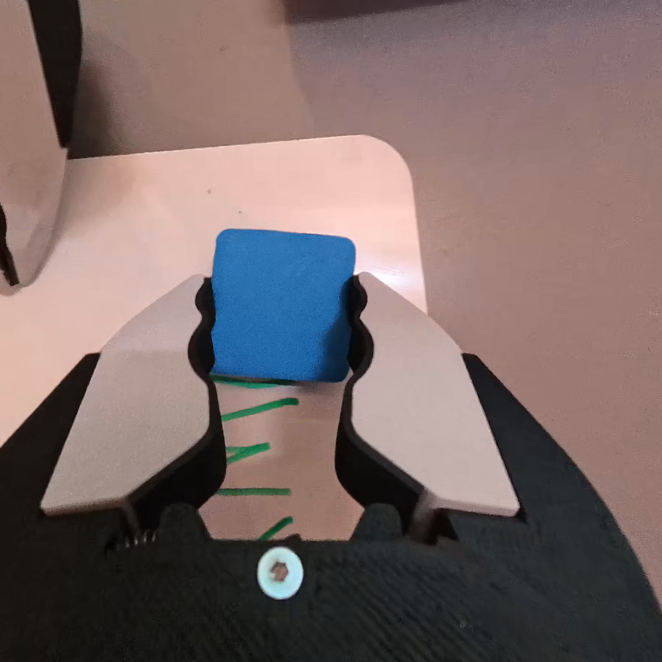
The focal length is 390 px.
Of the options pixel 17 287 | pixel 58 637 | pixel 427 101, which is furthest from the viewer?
pixel 427 101

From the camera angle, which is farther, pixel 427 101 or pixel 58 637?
pixel 427 101

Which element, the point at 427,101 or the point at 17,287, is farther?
the point at 427,101

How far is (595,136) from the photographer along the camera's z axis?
0.556 ft

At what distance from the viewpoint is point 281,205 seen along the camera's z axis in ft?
0.502

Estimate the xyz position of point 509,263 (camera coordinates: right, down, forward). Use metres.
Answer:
(0.069, -0.028, 0.164)

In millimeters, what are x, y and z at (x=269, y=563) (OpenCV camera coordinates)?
(-9, 31, 54)

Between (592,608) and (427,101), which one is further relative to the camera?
(427,101)

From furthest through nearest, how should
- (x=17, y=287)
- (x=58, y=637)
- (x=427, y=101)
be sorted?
1. (x=427, y=101)
2. (x=17, y=287)
3. (x=58, y=637)

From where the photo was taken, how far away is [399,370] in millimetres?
91

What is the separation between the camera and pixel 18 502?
0.058m

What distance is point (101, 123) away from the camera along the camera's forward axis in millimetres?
146

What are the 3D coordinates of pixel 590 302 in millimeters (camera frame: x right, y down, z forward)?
(100, -12, 167)

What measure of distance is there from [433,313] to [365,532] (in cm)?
11.1

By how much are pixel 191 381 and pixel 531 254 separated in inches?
5.63

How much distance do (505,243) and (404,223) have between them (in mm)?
41

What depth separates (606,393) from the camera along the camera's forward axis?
16.6cm

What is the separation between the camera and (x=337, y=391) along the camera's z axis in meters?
0.153

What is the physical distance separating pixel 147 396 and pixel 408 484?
0.052 meters

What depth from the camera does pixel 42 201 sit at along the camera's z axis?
0.120 meters

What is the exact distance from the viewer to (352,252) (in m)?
0.135

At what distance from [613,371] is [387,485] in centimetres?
13.7

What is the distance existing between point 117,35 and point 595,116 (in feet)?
0.669
